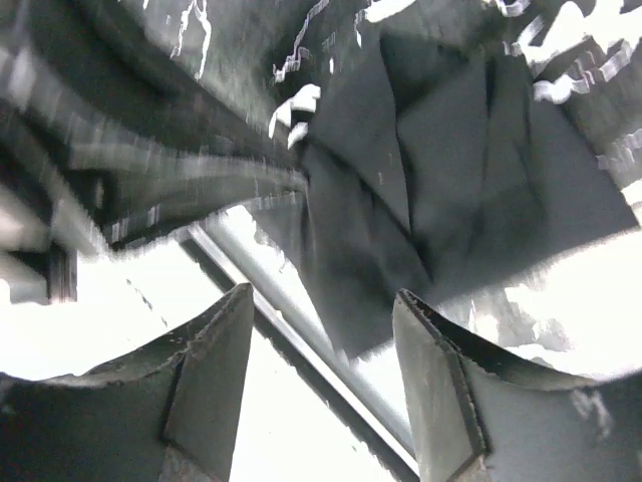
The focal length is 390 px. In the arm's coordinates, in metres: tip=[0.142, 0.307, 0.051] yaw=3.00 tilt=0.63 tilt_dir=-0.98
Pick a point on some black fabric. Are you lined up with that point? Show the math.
Black fabric: at (437, 198)
Where the gripper would land if lowered straight down: (341, 274)
Gap right in the image ≈ 0.033 m
Gap up in the image ≈ 0.033 m
Image right, in the arm's axes = (cos(yaw), sin(yaw)) = (cos(3.00), sin(3.00)) = (-0.990, 0.141)
Image up, in the arm's axes = (-sin(yaw), cos(yaw)) = (-0.141, -0.990)
Move = gap right × image right + gap up × image up = 0.033 × (-0.990, 0.141) + 0.033 × (-0.141, -0.990) = (-0.037, -0.028) m
Target = tip + move = (0.142, 0.307) + (-0.037, -0.028) = (0.105, 0.279) m
Distance to move = √((-0.037)² + (-0.028)²) = 0.046 m
Lined up (within 0.02 m)? 0.046 ≥ 0.02, so no
